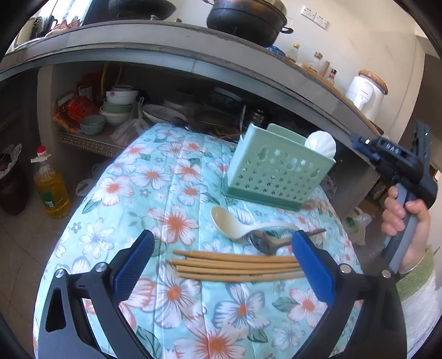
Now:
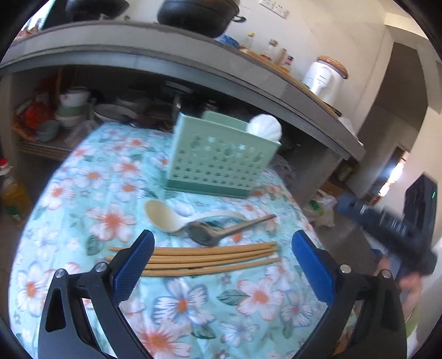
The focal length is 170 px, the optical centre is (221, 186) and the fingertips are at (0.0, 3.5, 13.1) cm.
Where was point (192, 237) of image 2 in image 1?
[254, 245]
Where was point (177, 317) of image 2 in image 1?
[237, 321]
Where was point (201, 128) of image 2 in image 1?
[269, 140]
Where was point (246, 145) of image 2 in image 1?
[306, 160]
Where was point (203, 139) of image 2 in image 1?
[270, 151]
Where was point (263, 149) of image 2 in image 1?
[321, 165]
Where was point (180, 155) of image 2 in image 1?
[245, 165]
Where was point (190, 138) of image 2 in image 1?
[258, 149]
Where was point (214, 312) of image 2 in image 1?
[269, 317]
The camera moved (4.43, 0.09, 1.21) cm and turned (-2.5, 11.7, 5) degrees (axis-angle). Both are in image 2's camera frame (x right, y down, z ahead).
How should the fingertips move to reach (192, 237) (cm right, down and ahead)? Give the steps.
In image 1: (254, 245)
Lens distortion: too large to triangulate
Estimated depth ≈ 21.8 cm
Right of the camera ≈ -3.9 cm
Down from the camera ≈ 6.9 cm
From the fingertips = (right, down, depth) − fingertips = (-3.9, 6.9, 21.8) − (0.0, 3.5, 13.1) = (-3.9, 3.4, 8.7) cm
Between the fingers? no
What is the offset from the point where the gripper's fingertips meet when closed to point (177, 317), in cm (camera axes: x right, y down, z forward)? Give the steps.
In image 1: (237, 321)
Lens distortion: too large to triangulate
Estimated depth ≈ 13.0 cm
Right of the camera ≈ -4.4 cm
Down from the camera ≈ 13.3 cm
From the fingertips = (right, down, depth) − fingertips = (-4.4, 13.3, 13.0) − (0.0, 3.5, 13.1) = (-4.4, 9.8, -0.1) cm
Between the fingers? no
